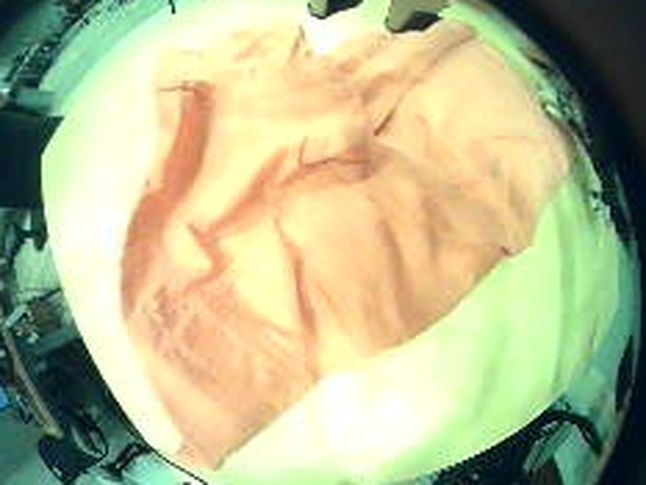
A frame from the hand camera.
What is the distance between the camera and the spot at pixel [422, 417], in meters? 0.167m
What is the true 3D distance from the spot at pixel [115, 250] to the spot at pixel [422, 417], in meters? 0.401m
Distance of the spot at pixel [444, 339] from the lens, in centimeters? 16.8cm
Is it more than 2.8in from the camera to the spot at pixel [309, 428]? yep
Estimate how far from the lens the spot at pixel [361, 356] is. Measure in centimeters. 13.4cm
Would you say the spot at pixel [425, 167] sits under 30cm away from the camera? yep
